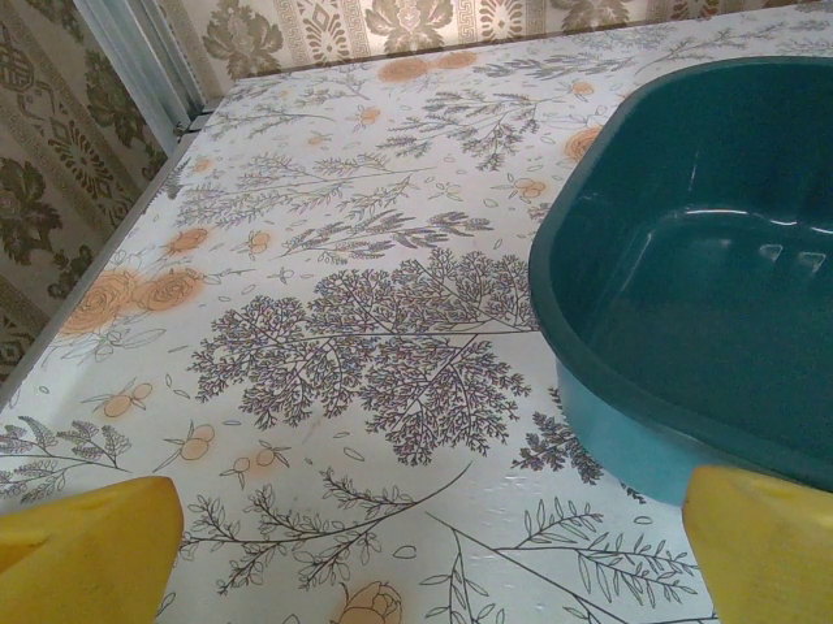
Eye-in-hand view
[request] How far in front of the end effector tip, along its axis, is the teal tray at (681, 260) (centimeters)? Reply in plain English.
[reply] Only counting the approach direction, the teal tray at (681, 260) is forward of the fingertip plane by 12.6 cm.
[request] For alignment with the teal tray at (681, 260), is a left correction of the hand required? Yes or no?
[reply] no
